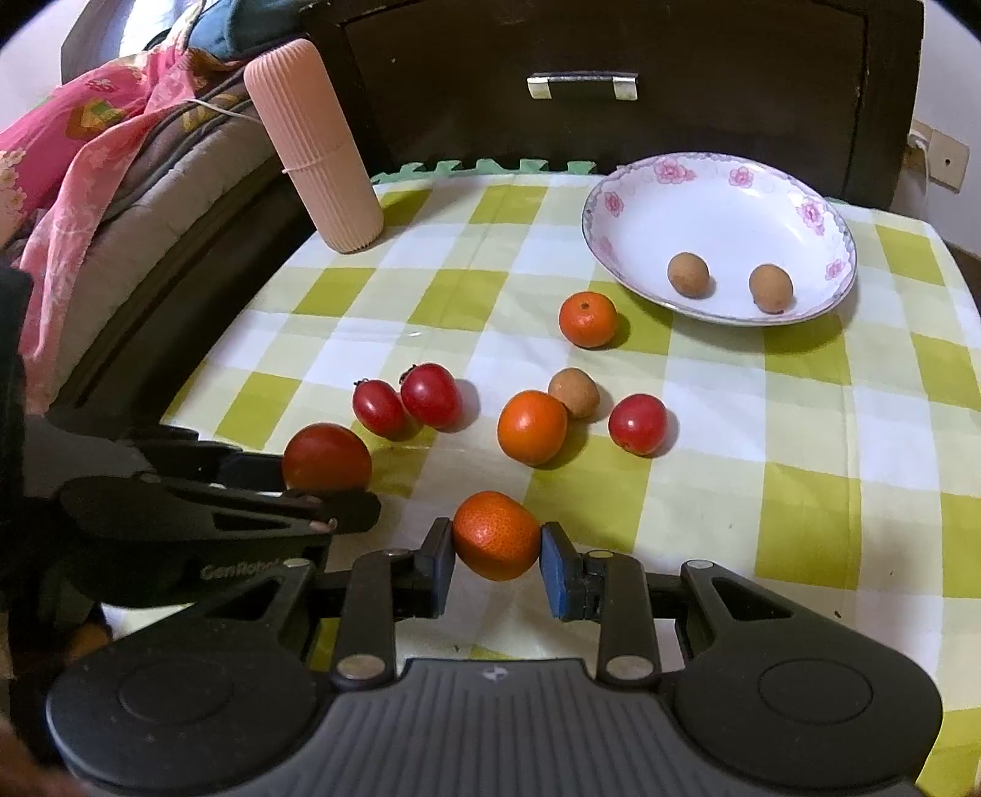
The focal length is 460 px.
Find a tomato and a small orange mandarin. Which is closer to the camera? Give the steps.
Tomato: pixel (326, 457), depth: about 19.8 cm
Small orange mandarin: pixel (495, 535), depth: about 13.5 cm
Depths: 13.5 < 19.8
Answer: small orange mandarin
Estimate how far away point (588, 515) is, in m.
0.207
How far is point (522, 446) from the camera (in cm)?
21.2
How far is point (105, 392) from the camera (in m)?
0.272
